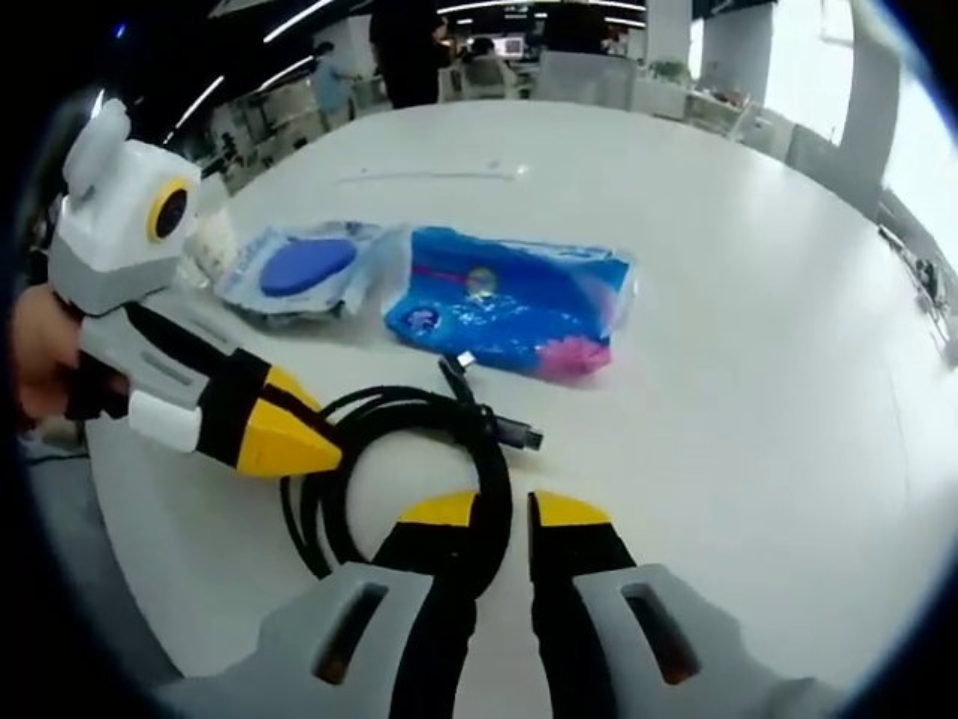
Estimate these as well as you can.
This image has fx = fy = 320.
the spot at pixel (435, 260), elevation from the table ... 1.1 in
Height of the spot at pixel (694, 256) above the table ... 0.0 in
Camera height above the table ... 5.5 in
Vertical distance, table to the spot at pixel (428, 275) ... 0.8 in
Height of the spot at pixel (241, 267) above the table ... 0.6 in
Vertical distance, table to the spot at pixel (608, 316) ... 0.7 in
